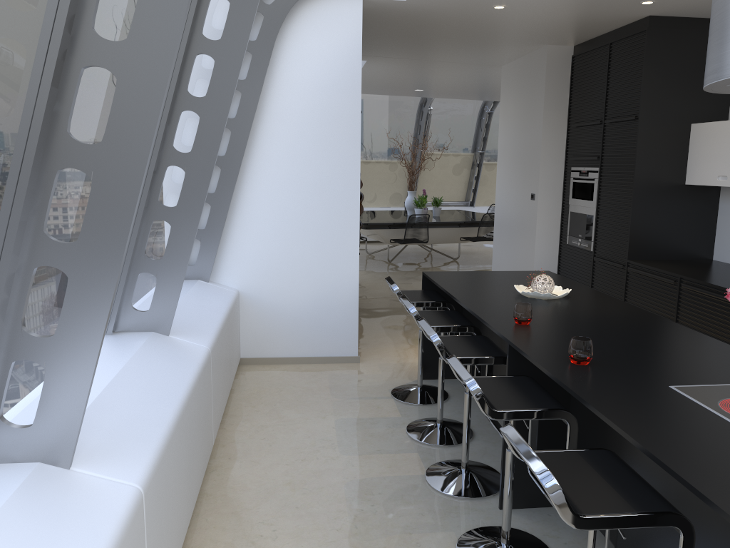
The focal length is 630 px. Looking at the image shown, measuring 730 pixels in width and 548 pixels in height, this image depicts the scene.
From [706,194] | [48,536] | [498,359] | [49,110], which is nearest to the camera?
[48,536]

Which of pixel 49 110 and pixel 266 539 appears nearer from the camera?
pixel 49 110

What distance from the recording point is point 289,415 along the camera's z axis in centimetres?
420

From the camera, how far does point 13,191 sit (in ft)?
5.71

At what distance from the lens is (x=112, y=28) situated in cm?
215

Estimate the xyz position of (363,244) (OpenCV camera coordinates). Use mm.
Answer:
(-37, -618, 13204)

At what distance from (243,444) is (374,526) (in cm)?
114

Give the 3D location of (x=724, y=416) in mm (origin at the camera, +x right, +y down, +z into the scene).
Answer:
(1178, 466, 2071)

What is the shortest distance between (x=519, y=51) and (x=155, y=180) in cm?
502

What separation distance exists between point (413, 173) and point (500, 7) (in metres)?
6.11

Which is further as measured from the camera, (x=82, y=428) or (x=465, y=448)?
(x=465, y=448)

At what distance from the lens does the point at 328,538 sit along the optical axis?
2832 millimetres

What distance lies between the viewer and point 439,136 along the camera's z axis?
44.7 ft

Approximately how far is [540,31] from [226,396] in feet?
14.3

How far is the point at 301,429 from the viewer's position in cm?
399

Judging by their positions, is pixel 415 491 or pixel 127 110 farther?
pixel 415 491

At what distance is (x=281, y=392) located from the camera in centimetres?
463

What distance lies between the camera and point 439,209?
1117cm

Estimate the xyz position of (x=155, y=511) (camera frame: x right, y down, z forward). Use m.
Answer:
(-0.72, 0.81, 2.17)

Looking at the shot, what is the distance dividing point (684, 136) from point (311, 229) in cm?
330

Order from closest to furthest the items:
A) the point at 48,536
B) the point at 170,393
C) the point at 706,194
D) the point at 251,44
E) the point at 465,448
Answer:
the point at 48,536 < the point at 170,393 < the point at 465,448 < the point at 251,44 < the point at 706,194

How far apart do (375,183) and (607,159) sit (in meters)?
7.95

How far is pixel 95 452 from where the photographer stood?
211cm
